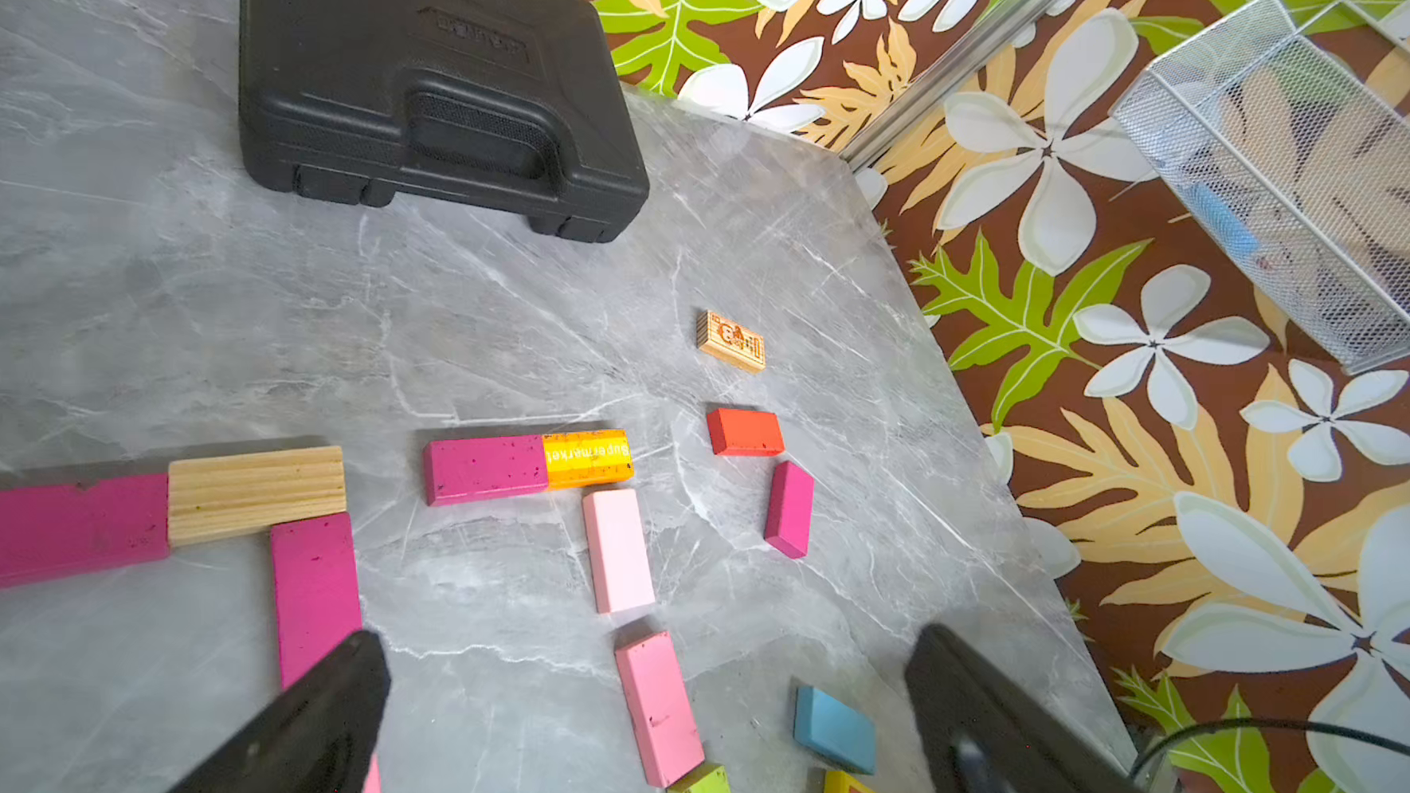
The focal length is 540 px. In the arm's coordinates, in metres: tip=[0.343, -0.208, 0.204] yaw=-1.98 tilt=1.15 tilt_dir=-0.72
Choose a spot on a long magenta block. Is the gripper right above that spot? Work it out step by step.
Long magenta block: pixel (39, 536)
Where the gripper would land: (397, 708)
Gap right in the image: about -0.130 m
Gap up in the image: about 0.044 m
Image right, in the arm's axes = (cos(yaw), sin(yaw)) = (cos(-1.98), sin(-1.98)) = (-0.398, -0.917)
Image up, in the arm's axes = (-sin(yaw), cos(yaw)) = (0.917, -0.398)
Move = gap right * image right + gap up * image up = -0.130 * (-0.398, -0.917) + 0.044 * (0.917, -0.398) = (0.092, 0.102) m
Target = tip + move = (0.343, -0.208) + (0.092, 0.102) = (0.435, -0.106) m
Distance to move = sqrt(0.092^2 + 0.102^2) = 0.137 m
Lined up (within 0.02 m)? 0.137 >= 0.02, so no
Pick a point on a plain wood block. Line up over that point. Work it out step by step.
Plain wood block: pixel (256, 492)
Where the gripper would land: (397, 708)
Gap right in the image: about -0.076 m
Gap up in the image: about 0.069 m
Image right, in the arm's axes = (cos(yaw), sin(yaw)) = (cos(-1.98), sin(-1.98)) = (-0.398, -0.917)
Image up, in the arm's axes = (-sin(yaw), cos(yaw)) = (0.917, -0.398)
Move = gap right * image right + gap up * image up = -0.076 * (-0.398, -0.917) + 0.069 * (0.917, -0.398) = (0.094, 0.042) m
Target = tip + move = (0.343, -0.208) + (0.094, 0.042) = (0.437, -0.166) m
Distance to move = sqrt(0.094^2 + 0.042^2) = 0.103 m
Lined up before moving (within 0.02 m)? 0.103 >= 0.02, so no
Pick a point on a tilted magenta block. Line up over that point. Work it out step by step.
Tilted magenta block: pixel (789, 508)
Where the gripper would land: (397, 708)
Gap right in the image: about 0.238 m
Gap up in the image: about 0.118 m
Image right, in the arm's axes = (cos(yaw), sin(yaw)) = (cos(-1.98), sin(-1.98)) = (-0.398, -0.917)
Image up, in the arm's axes = (-sin(yaw), cos(yaw)) = (0.917, -0.398)
Move = gap right * image right + gap up * image up = 0.238 * (-0.398, -0.917) + 0.118 * (0.917, -0.398) = (0.013, -0.265) m
Target = tip + move = (0.343, -0.208) + (0.013, -0.265) = (0.356, -0.473) m
Distance to move = sqrt(0.013^2 + (-0.265)^2) = 0.265 m
Lined up before moving (within 0.02 m)? 0.265 >= 0.02, so no
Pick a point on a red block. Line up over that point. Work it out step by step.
Red block: pixel (745, 432)
Where the gripper would land: (397, 708)
Gap right in the image: about 0.199 m
Gap up in the image: about 0.164 m
Image right, in the arm's axes = (cos(yaw), sin(yaw)) = (cos(-1.98), sin(-1.98)) = (-0.398, -0.917)
Image up, in the arm's axes = (-sin(yaw), cos(yaw)) = (0.917, -0.398)
Move = gap right * image right + gap up * image up = 0.199 * (-0.398, -0.917) + 0.164 * (0.917, -0.398) = (0.071, -0.248) m
Target = tip + move = (0.343, -0.208) + (0.071, -0.248) = (0.414, -0.456) m
Distance to move = sqrt(0.071^2 + (-0.248)^2) = 0.258 m
Lined up before moving (within 0.02 m)? 0.258 >= 0.02, so no
